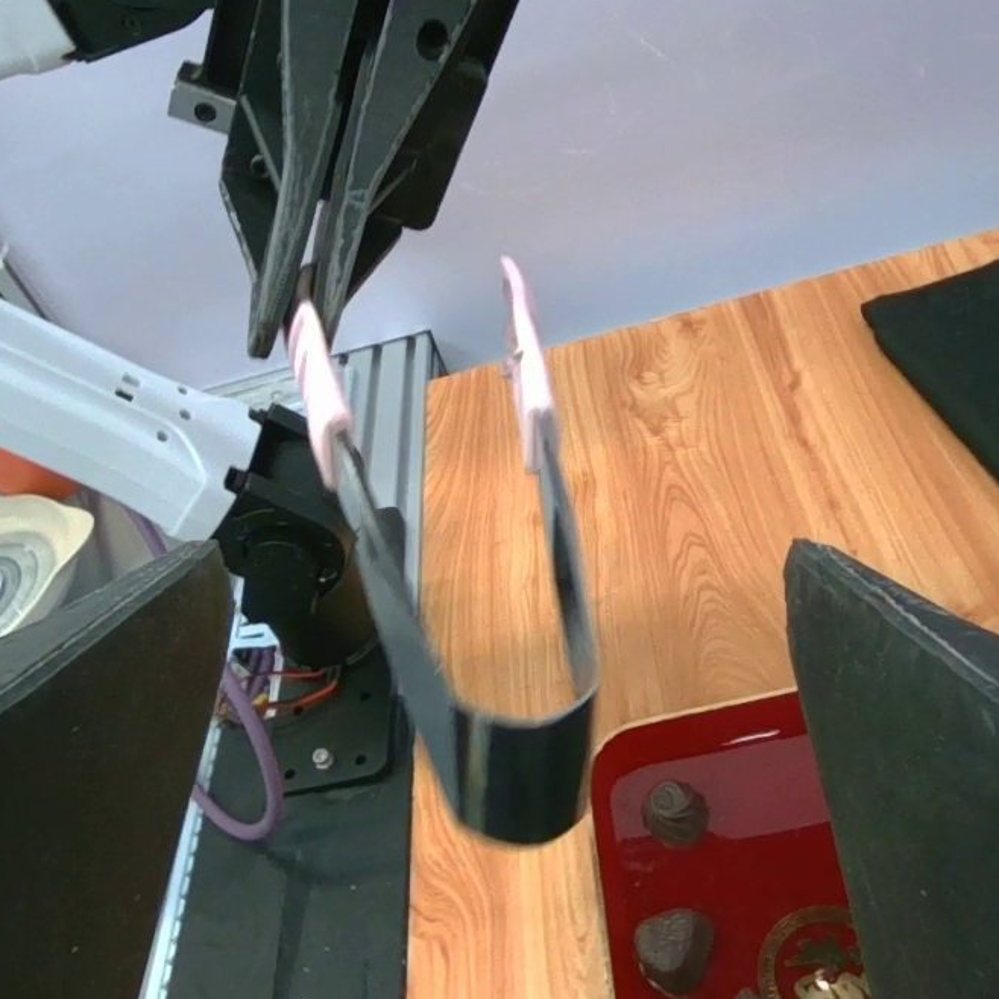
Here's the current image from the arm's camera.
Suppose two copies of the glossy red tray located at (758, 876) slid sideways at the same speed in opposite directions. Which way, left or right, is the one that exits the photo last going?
left
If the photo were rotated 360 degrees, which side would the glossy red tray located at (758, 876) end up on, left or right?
right
